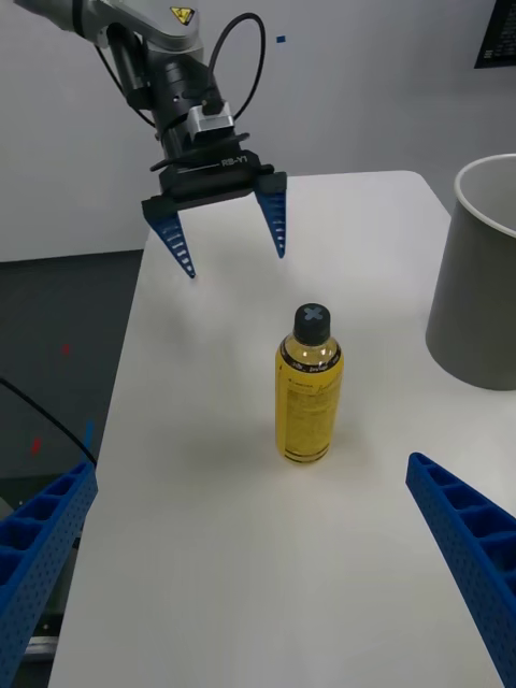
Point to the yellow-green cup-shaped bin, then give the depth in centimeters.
can't see any yellow-green cup-shaped bin
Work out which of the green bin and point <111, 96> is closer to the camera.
green bin not found
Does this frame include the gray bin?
yes
